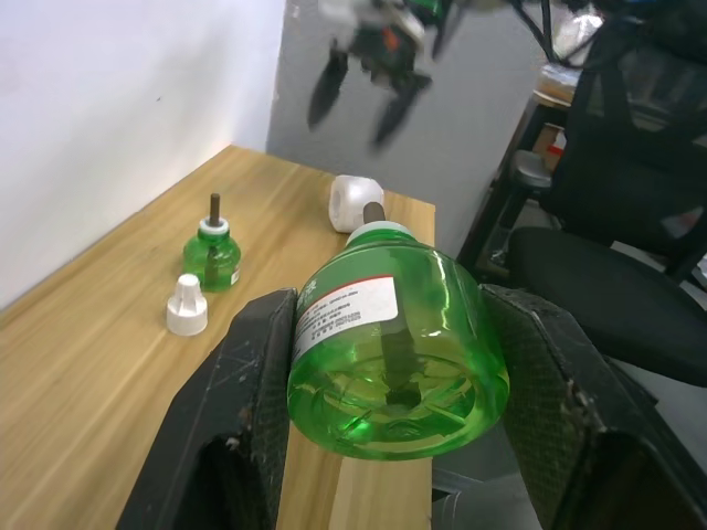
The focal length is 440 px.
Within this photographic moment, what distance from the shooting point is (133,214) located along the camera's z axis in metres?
0.402

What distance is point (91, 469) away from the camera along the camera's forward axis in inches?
8.42

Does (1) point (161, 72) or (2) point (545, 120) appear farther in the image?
(2) point (545, 120)

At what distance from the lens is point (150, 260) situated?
0.354 m

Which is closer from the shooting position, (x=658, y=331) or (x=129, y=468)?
(x=129, y=468)

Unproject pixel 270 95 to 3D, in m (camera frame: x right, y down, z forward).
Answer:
(-0.136, -0.273, 0.708)

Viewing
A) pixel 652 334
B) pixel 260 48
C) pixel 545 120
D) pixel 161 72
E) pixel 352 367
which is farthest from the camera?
pixel 545 120

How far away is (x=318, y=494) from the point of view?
23.2 centimetres

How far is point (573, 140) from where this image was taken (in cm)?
101.4

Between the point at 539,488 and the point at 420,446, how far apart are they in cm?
2.7

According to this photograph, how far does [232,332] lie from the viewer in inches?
2.90

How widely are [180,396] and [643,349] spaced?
0.971 metres

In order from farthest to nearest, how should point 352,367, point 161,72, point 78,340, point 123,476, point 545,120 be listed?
point 545,120
point 161,72
point 78,340
point 123,476
point 352,367

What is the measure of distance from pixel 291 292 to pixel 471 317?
37 millimetres

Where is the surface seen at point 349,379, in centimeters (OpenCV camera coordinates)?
(-0.1, 2.1, 7.9)

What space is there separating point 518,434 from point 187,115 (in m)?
0.469

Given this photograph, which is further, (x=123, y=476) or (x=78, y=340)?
(x=78, y=340)

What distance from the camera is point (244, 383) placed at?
0.206ft

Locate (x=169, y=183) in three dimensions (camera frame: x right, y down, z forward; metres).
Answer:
(-0.194, -0.084, 0.457)

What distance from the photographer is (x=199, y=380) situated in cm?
6.4

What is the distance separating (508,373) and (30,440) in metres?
0.247

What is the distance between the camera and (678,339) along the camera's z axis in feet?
2.774

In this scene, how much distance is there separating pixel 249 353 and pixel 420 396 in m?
0.034
